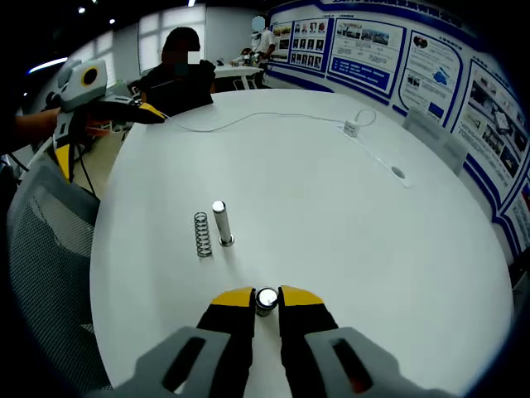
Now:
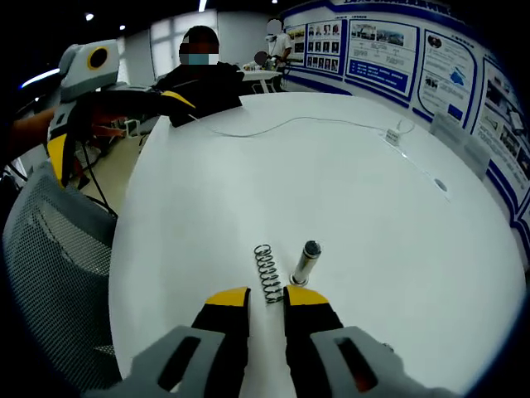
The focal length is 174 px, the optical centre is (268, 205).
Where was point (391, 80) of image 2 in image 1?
[372, 78]
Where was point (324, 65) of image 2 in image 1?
[307, 62]
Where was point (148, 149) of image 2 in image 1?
[128, 145]
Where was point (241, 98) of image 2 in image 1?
[213, 96]
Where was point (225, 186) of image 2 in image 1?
[183, 172]
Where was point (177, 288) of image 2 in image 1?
[140, 247]
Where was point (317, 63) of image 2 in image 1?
[301, 60]
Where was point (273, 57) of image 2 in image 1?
[256, 53]
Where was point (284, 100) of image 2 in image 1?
[253, 97]
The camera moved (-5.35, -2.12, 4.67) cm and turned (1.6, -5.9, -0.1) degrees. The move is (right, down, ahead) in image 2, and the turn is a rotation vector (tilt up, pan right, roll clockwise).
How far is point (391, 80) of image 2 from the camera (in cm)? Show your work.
Same point in image 1: (372, 78)
Lens distortion: too large to triangulate
Depth by eye ≈ 131.6 cm
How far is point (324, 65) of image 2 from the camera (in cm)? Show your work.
Same point in image 1: (307, 62)
Lens distortion: too large to triangulate
Depth by eye ≈ 223.5 cm
